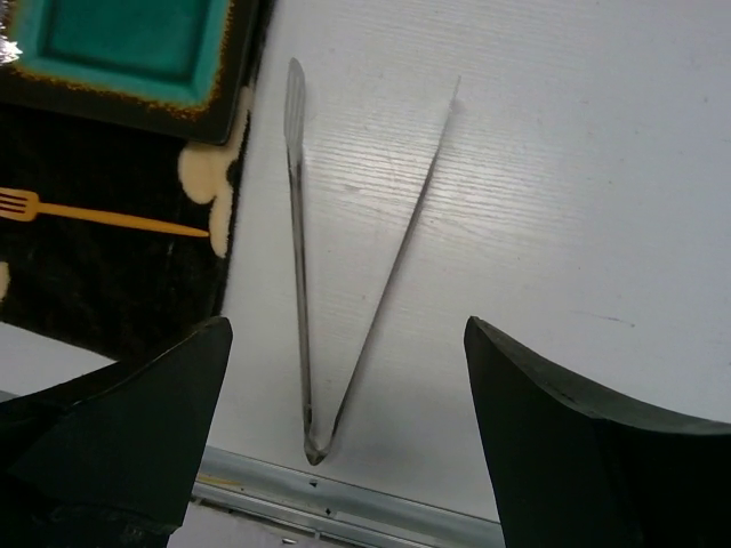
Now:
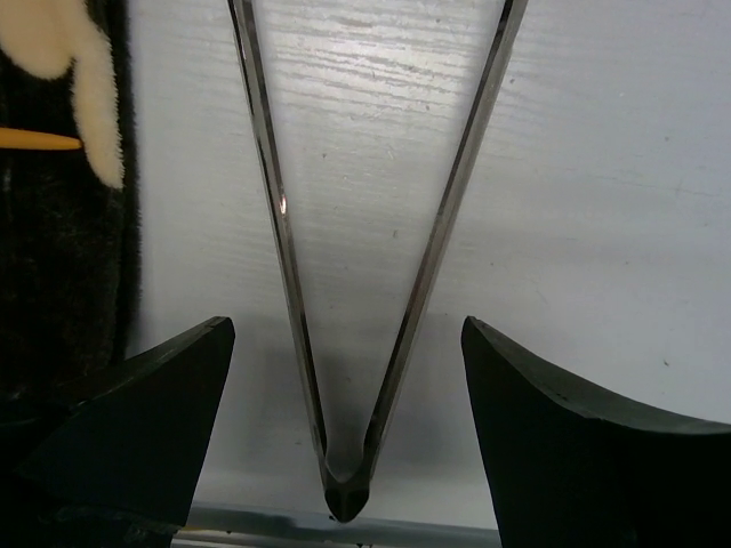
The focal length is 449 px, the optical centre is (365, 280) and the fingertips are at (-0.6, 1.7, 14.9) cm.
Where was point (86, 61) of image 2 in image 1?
[220, 197]
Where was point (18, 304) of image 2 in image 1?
[162, 312]
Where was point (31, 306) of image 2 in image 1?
[168, 313]
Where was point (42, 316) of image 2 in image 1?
[172, 319]
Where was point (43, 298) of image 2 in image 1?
[175, 309]
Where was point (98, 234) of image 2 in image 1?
[208, 279]
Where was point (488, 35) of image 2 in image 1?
[418, 198]
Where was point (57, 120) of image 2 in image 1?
[200, 223]
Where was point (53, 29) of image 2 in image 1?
[209, 182]
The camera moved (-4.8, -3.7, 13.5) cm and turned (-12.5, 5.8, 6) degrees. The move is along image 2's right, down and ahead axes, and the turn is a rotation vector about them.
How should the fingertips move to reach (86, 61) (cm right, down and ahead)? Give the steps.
Same point in image 1: (220, 197)
Lens distortion: small
Corrected for the turn = (220, 197) rotated by (12.5, -5.8, -6) degrees = (142, 104)
Disparity in x = 142 - 86 = 56 px
Pixels from centre = 142 - 365 = -223 px
Depth = (focal length × move right - pixels from centre × move ahead) / disparity = (449 × (-4.8) - (-223) × 13.5) / 56 = (-2155.2 - (-3010.5)) / 56 = 855.3 / 56 = 15.3 cm
Right of the camera ≈ -9.7 cm
Down from the camera ≈ -7.7 cm
From the fingertips = (right, down, depth) - fingertips = (-9.7, -7.7, 15.3) - (-0.6, 1.7, 14.9) = (-9.1, -9.4, 0.4) cm
Is that point where the fingertips would close? no
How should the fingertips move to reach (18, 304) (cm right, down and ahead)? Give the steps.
Same point in image 1: (162, 312)
Lens distortion: small
Corrected for the turn = (162, 312) rotated by (12.5, -5.8, -6) degrees = (103, 238)
Disparity in x = 103 - 18 = 85 px
Pixels from centre = 103 - 365 = -262 px
Depth = (focal length × move right - pixels from centre × move ahead) / disparity = (449 × (-4.8) - (-262) × 13.5) / 85 = (-2155.2 - (-3537)) / 85 = 1381.8 / 85 = 16.3 cm
Right of the camera ≈ -12.8 cm
Down from the camera ≈ 0.9 cm
From the fingertips = (right, down, depth) - fingertips = (-12.8, 0.9, 16.3) - (-0.6, 1.7, 14.9) = (-12.2, -0.8, 1.4) cm
Is that point where the fingertips would close? no
